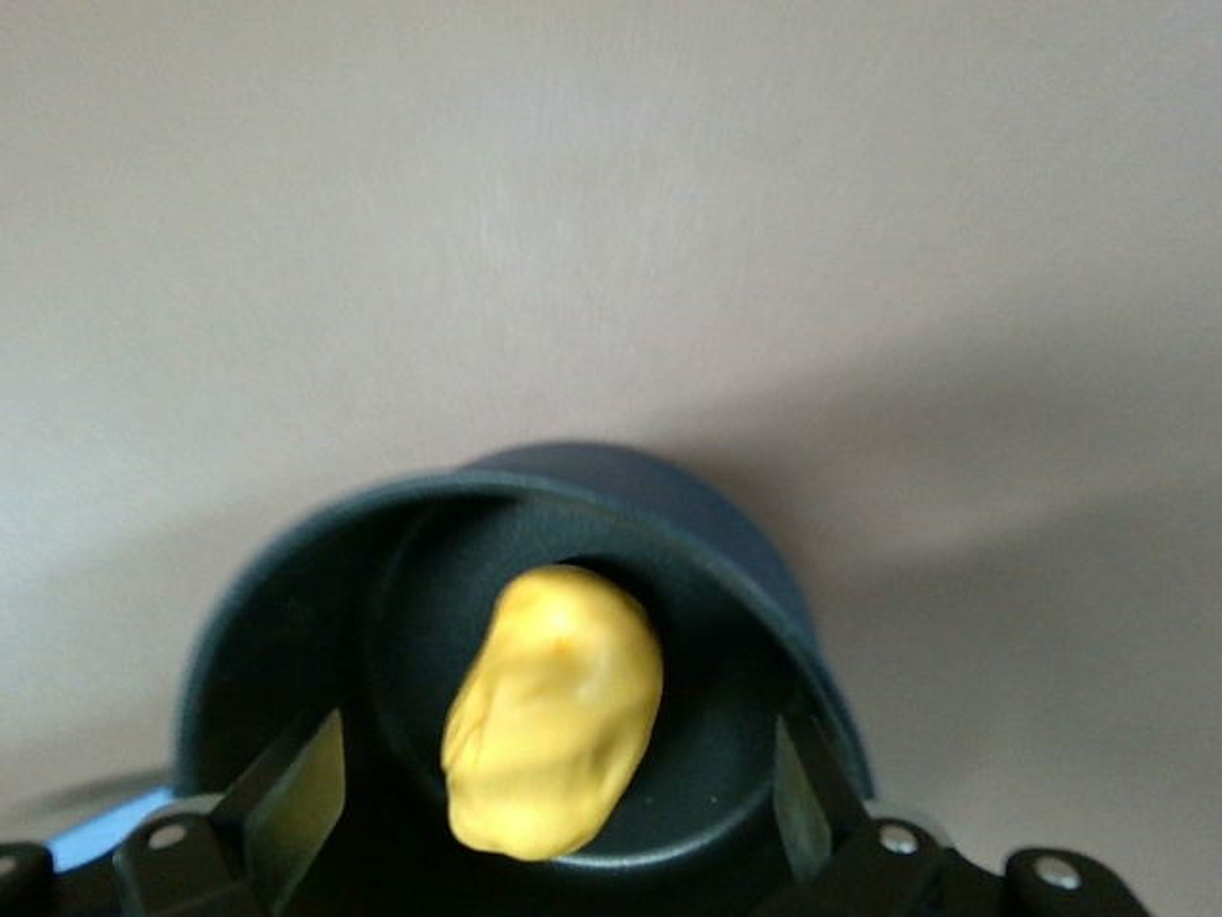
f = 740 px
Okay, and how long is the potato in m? 0.075
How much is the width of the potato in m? 0.052
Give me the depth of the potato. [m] 0.188
